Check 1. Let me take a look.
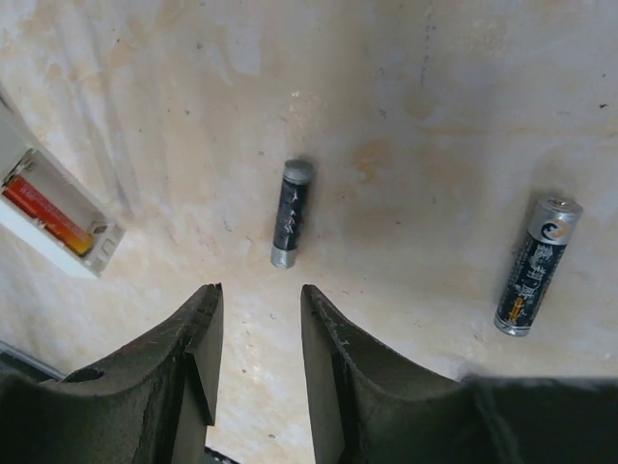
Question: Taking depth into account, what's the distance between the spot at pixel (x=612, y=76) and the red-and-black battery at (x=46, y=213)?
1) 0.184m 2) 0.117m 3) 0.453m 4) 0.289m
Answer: 1)

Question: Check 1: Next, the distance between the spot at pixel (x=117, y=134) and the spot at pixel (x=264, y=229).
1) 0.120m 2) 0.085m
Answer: 2)

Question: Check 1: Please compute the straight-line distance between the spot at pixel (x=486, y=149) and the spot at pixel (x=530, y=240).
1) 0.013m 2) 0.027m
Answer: 2)

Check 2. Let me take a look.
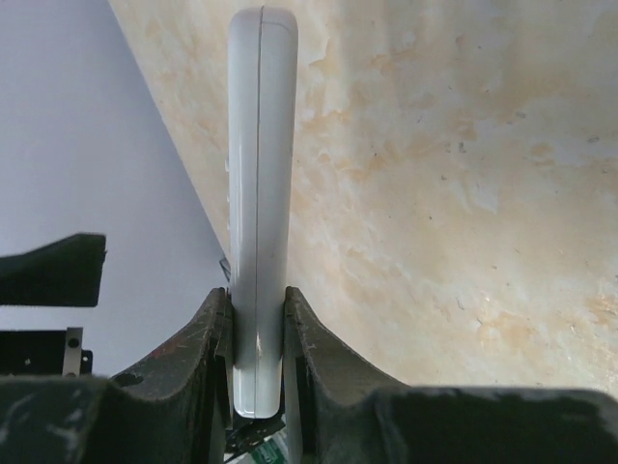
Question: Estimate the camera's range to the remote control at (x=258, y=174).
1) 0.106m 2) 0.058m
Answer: 1)

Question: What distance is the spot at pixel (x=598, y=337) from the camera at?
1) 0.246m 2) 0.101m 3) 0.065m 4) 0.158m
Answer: 4)

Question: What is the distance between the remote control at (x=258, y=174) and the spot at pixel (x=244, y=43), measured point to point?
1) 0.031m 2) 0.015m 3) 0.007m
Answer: 1)

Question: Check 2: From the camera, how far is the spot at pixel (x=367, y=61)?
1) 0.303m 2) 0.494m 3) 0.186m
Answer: 3)

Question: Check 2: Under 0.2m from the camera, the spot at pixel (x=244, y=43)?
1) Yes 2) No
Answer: 1)

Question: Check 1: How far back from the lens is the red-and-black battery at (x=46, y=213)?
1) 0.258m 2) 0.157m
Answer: 2)

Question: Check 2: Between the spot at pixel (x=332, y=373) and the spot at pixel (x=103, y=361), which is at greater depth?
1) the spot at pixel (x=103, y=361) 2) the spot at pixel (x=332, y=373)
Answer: 1)

